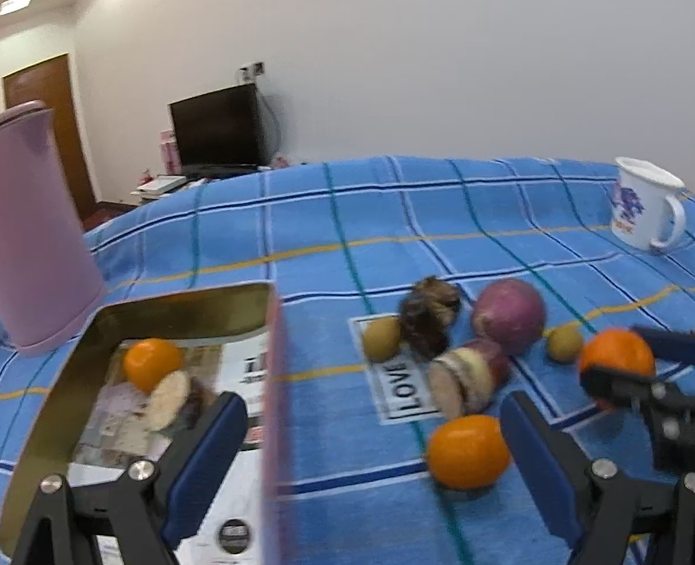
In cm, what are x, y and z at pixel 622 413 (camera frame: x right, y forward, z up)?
(16.6, 15.7, -7.8)

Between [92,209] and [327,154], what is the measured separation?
3.479 meters

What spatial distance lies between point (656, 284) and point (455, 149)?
3.945ft

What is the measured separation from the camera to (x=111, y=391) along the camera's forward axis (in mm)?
210

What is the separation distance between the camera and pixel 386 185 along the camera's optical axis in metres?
0.397

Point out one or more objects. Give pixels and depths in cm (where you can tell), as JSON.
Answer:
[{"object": "cut purple fruit", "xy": [467, 380], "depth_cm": 16.3}, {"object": "round purple fruit", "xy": [508, 314], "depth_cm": 19.4}, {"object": "white mug", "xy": [648, 205], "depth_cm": 29.5}, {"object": "pink tin", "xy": [275, 426]}, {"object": "tall pink jug", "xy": [17, 228]}]

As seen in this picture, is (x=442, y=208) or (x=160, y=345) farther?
(x=442, y=208)

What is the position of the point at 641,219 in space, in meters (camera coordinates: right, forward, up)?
(0.345, 0.310, 0.081)

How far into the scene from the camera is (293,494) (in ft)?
0.498

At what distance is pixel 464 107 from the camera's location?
1206 millimetres

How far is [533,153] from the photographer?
115.2 cm

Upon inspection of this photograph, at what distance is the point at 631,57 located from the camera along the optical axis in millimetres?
739

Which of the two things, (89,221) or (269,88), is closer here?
(269,88)

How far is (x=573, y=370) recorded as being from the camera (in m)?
0.194

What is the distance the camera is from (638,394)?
0.357 ft

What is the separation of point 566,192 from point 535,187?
5.0cm

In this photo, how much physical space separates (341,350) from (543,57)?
130.6cm

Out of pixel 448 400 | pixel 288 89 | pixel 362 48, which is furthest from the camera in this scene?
pixel 288 89
